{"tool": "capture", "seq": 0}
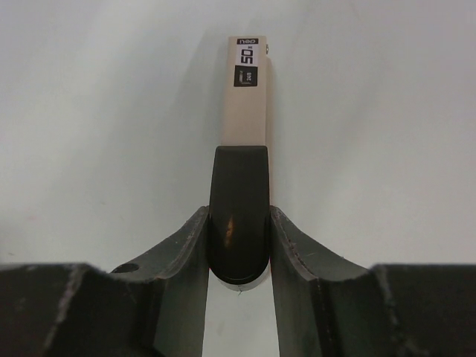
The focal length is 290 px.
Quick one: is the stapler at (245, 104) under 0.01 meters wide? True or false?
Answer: False.
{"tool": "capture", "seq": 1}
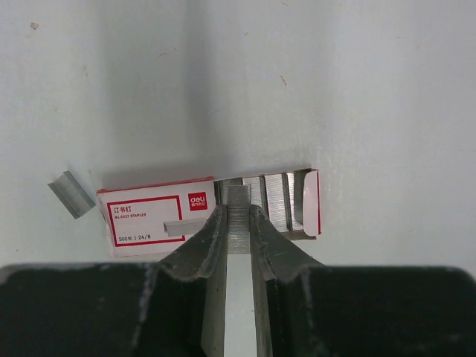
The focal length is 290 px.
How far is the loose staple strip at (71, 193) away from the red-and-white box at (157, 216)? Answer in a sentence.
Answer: I get 0.059 meters.
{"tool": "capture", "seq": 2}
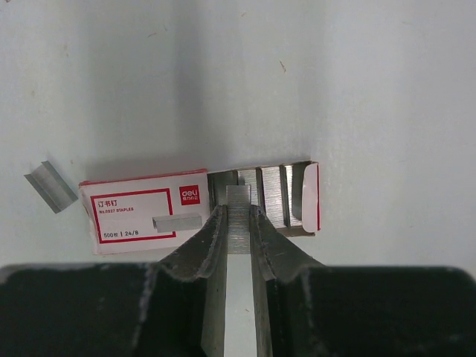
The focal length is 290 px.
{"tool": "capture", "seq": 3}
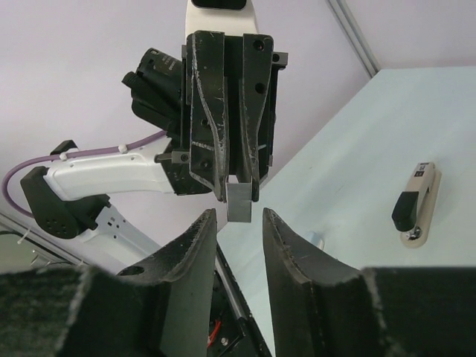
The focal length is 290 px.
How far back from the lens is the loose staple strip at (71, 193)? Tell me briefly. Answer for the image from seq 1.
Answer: Looks like 0.178 meters.
